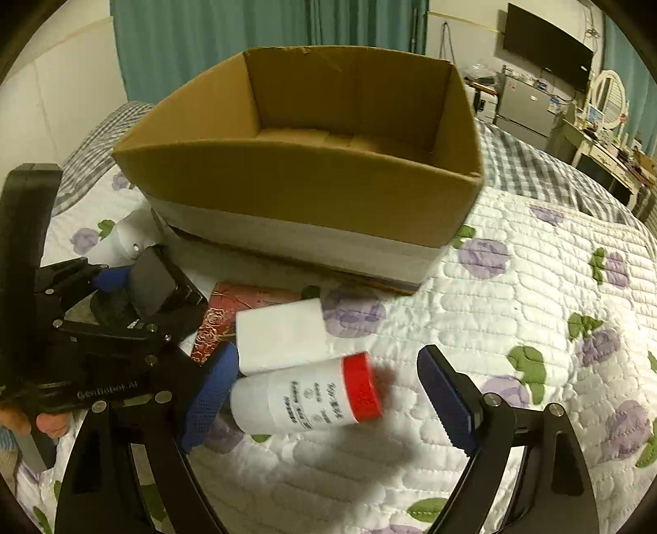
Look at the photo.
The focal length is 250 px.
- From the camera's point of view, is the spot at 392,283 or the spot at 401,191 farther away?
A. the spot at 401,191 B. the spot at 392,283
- B
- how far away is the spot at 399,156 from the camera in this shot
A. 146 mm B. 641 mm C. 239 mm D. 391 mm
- C
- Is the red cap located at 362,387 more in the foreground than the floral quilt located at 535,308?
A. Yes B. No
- A
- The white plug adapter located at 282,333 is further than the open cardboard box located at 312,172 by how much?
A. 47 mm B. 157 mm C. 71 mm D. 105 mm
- A
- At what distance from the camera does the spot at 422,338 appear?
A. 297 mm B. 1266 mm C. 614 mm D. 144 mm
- D
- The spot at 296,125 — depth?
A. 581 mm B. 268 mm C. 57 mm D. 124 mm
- B
